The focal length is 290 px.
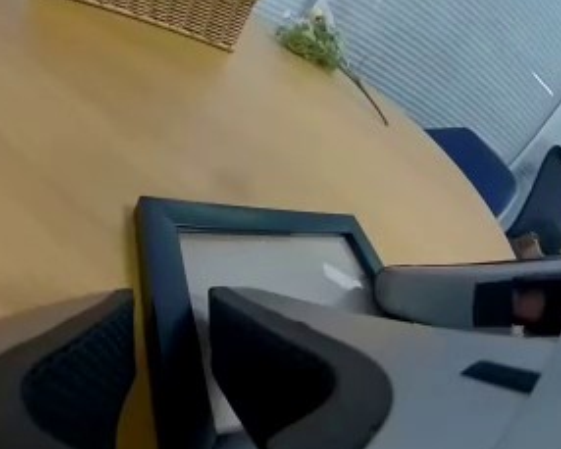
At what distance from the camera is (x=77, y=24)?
0.649 feet

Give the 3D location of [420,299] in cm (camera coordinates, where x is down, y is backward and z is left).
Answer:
(4.1, -16.8, -7.6)

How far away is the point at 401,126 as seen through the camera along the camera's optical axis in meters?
0.610

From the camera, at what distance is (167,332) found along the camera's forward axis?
0.108 metres

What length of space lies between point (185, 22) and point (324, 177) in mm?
265

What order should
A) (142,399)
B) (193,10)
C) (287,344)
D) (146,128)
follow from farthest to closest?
(193,10), (146,128), (142,399), (287,344)

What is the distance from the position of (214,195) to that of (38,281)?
0.105 m

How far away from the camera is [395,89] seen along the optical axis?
3.137ft

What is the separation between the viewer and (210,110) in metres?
0.227

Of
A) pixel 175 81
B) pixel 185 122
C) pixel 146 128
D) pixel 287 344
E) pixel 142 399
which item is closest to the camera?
pixel 287 344

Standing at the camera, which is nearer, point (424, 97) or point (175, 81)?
point (175, 81)

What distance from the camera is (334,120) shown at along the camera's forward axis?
38.6cm

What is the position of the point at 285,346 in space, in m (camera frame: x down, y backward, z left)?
(0.031, -0.078, -0.002)

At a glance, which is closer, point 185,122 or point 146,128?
point 146,128

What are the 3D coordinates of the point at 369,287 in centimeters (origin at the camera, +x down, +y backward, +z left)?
(3.6, -18.2, -5.1)

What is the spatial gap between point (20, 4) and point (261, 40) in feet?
1.443

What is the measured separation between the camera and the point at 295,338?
7.8 centimetres

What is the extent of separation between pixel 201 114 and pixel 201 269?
0.460 feet

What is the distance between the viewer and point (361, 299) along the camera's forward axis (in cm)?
17.4

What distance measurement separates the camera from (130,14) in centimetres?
27.2

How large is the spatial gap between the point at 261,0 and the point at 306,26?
0.304 m

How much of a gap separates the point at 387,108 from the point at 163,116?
602 mm

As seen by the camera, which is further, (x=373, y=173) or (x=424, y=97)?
(x=424, y=97)
